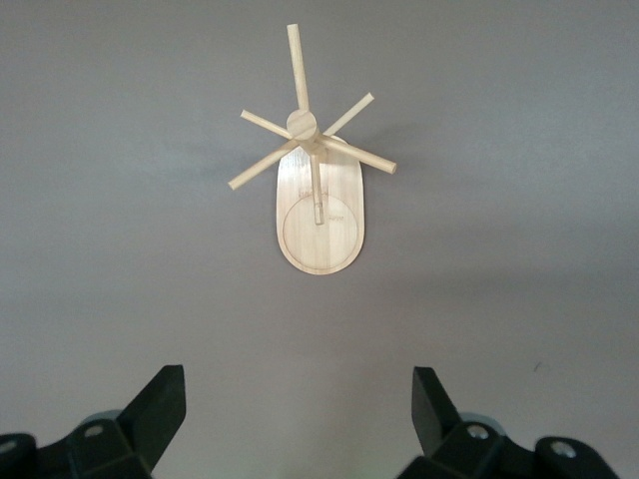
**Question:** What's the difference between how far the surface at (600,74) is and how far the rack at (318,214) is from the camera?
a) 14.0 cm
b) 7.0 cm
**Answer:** a)

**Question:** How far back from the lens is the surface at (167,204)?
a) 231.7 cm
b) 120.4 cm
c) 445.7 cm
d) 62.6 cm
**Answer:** d)

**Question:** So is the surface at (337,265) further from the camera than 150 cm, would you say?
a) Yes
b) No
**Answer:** b)

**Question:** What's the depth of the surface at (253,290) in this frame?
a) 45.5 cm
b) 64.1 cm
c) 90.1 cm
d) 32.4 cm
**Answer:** b)

